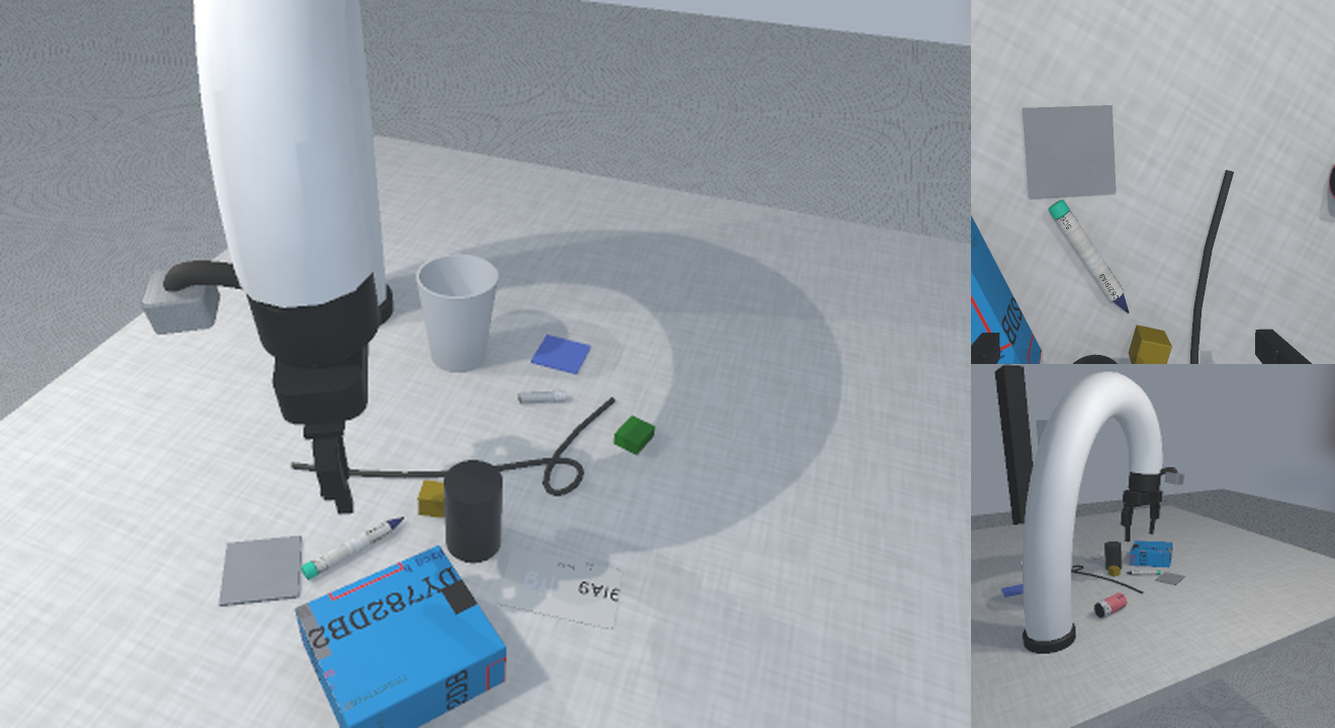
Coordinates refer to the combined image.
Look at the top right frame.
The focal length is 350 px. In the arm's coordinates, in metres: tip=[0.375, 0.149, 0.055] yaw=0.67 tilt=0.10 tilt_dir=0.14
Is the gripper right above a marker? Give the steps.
Marker: at (1088, 253)
Spot straight below the gripper: (1106, 264)
Offset right in the image ≈ -0.013 m
Offset up in the image ≈ 0.010 m
Image right, in the arm's axes = (cos(yaw), sin(yaw)) = (cos(0.67), sin(0.67)) = (0.784, 0.621)
Image up, in the arm's axes = (-sin(yaw), cos(yaw)) = (-0.621, 0.784)
Move = offset right × image right + offset up × image up = -0.013 × (0.784, 0.621) + 0.010 × (-0.621, 0.784) = (-0.016, 0.000) m
Target = tip + move = (0.375, 0.149) + (-0.016, 0.000) = (0.359, 0.149) m
Distance to move = √((-0.016)² + 0.000²) = 0.016 m
Lined up (within 0.02 m)? 0.016 < 0.02, so yes
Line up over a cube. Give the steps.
Cube: at (1149, 346)
Spot straight below the gripper: (1106, 264)
Offset right in the image ≈ 0.026 m
Offset up in the image ≈ -0.050 m
Image right, in the arm's axes = (cos(yaw), sin(yaw)) = (cos(0.67), sin(0.67)) = (0.784, 0.621)
Image up, in the arm's axes = (-sin(yaw), cos(yaw)) = (-0.621, 0.784)
Move = offset right × image right + offset up × image up = 0.026 × (0.784, 0.621) + (-0.050) × (-0.621, 0.784) = (0.051, -0.023) m
Target = tip + move = (0.375, 0.149) + (0.051, -0.023) = (0.426, 0.126) m
Distance to move = √(0.051² + (-0.023)²) = 0.056 m
Already lined up (within 0.02 m)? 0.056 ≥ 0.02, so no
